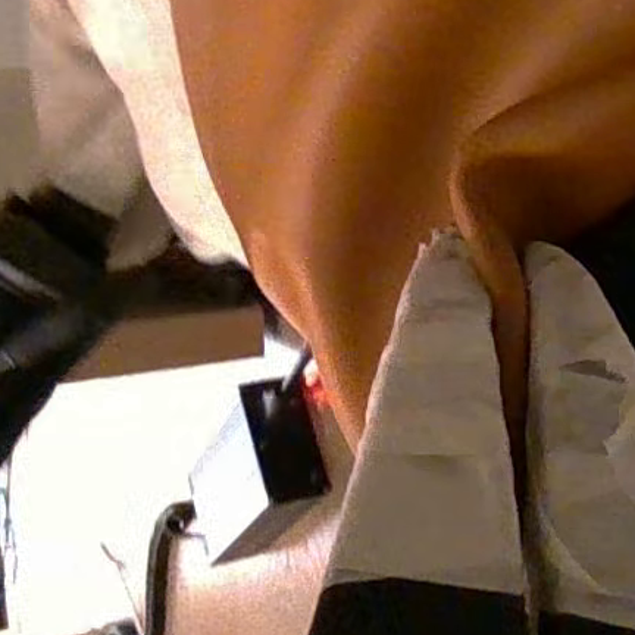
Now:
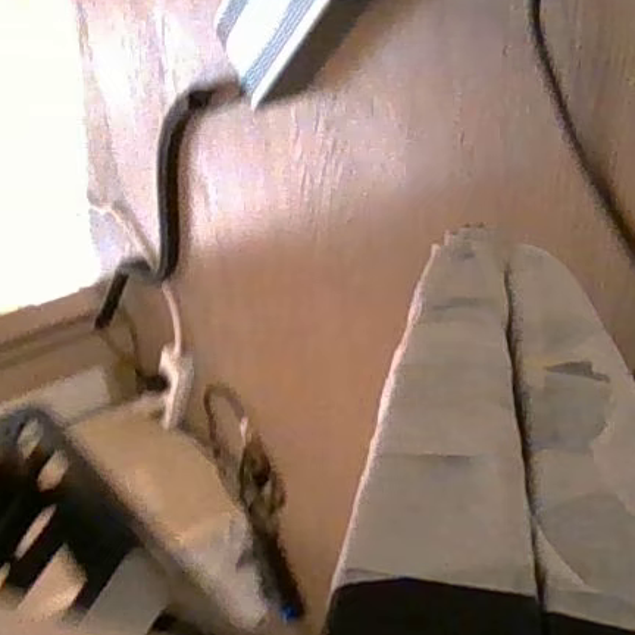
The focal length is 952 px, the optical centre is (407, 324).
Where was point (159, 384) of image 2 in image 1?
out of view
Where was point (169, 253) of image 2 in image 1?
out of view
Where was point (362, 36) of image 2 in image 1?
[313, 523]
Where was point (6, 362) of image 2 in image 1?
out of view
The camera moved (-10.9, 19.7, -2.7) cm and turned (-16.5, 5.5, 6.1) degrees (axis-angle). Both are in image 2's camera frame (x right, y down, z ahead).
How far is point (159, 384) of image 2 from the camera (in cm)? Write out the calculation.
Match in image 1: out of view, so can't triangulate
Depth ≈ 154.2 cm
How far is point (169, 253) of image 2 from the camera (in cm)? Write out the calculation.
Match in image 1: out of view, so can't triangulate
Depth ≈ 137.7 cm
